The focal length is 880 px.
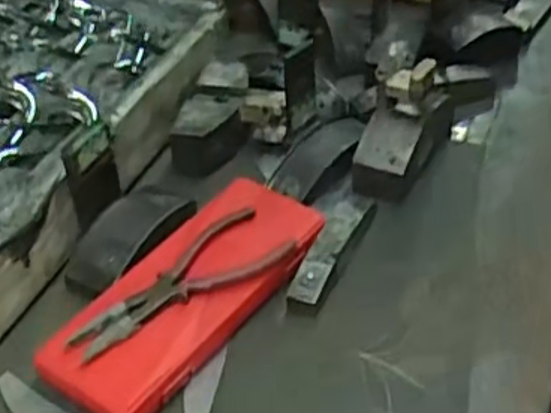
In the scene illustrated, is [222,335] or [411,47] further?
[411,47]

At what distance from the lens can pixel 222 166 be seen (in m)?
0.87

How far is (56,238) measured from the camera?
737 millimetres

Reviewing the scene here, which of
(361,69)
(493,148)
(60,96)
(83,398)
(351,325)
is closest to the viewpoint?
(83,398)

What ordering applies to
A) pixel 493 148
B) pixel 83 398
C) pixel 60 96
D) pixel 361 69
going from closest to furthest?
1. pixel 83 398
2. pixel 60 96
3. pixel 493 148
4. pixel 361 69

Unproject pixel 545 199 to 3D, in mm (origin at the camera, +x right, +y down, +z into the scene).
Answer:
(278, -7, 898)

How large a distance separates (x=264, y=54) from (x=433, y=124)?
8.05 inches

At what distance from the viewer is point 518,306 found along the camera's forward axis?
0.72 meters

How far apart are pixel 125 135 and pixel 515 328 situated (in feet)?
1.26

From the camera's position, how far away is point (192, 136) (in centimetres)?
84.0

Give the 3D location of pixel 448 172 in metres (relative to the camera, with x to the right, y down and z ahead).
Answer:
(0.167, -0.032, 0.845)

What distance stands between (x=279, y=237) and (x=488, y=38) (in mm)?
422

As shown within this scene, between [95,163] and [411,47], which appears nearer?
[95,163]

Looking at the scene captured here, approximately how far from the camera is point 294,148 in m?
0.86

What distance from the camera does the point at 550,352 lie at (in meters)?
0.67

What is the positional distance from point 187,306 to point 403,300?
0.18 m

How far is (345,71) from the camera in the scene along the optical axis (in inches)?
38.05

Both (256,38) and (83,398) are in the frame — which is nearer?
(83,398)

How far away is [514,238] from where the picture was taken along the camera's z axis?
2.815 ft

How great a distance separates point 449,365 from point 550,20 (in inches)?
24.37

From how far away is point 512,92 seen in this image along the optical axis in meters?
0.99

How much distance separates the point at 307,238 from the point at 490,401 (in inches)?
7.81

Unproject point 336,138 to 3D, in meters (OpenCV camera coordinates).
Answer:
(0.061, -0.068, 0.881)
